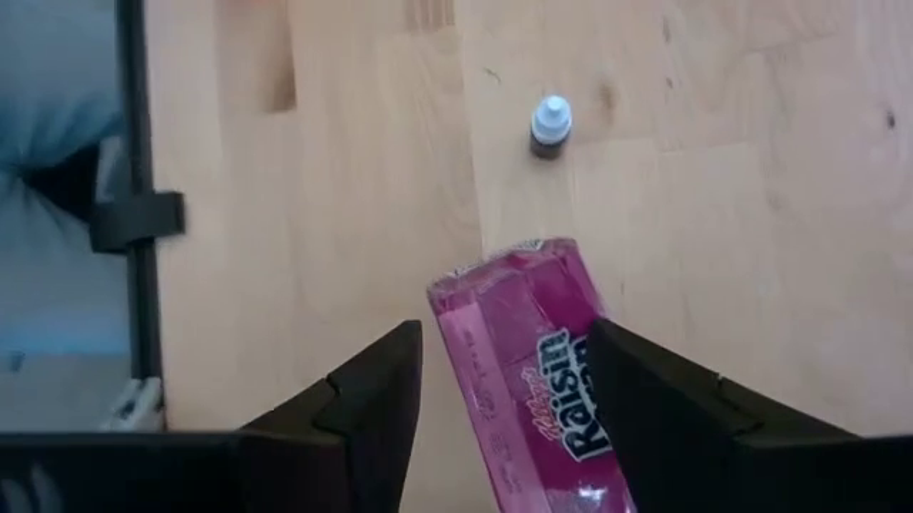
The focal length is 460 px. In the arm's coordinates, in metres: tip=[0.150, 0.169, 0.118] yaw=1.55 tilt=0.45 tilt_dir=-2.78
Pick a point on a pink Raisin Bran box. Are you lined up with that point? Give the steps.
Pink Raisin Bran box: at (539, 374)
Going straight down, the gripper lands at: (505, 333)
Gap right in the image ≈ 0.008 m
Gap up in the image ≈ -0.010 m
Image right, in the arm's axes = (cos(yaw), sin(yaw)) = (cos(1.55), sin(1.55)) = (0.021, 1.000)
Image up, in the arm's axes = (-sin(yaw), cos(yaw)) = (-1.000, 0.021)
Move = gap right × image right + gap up × image up = 0.008 × (0.021, 1.000) + (-0.010) × (-1.000, 0.021) = (0.010, 0.008) m
Target = tip + move = (0.150, 0.169) + (0.010, 0.008) = (0.160, 0.177) m
Distance to move = √(0.010² + 0.008²) = 0.013 m
Lined up (within 0.02 m)? 0.013 < 0.02, so yes
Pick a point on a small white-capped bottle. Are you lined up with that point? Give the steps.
Small white-capped bottle: at (549, 127)
Going straight down, the gripper lands at: (505, 333)
Gap right in the image ≈ 0.012 m
Gap up in the image ≈ 0.080 m
Image right, in the arm's axes = (cos(yaw), sin(yaw)) = (cos(1.55), sin(1.55)) = (0.021, 1.000)
Image up, in the arm's axes = (-sin(yaw), cos(yaw)) = (-1.000, 0.021)
Move = gap right × image right + gap up × image up = 0.012 × (0.021, 1.000) + 0.080 × (-1.000, 0.021) = (-0.080, 0.014) m
Target = tip + move = (0.150, 0.169) + (-0.080, 0.014) = (0.070, 0.183) m
Distance to move = √((-0.080)² + 0.014²) = 0.081 m
Lined up (within 0.02 m)? 0.081 ≥ 0.02, so no
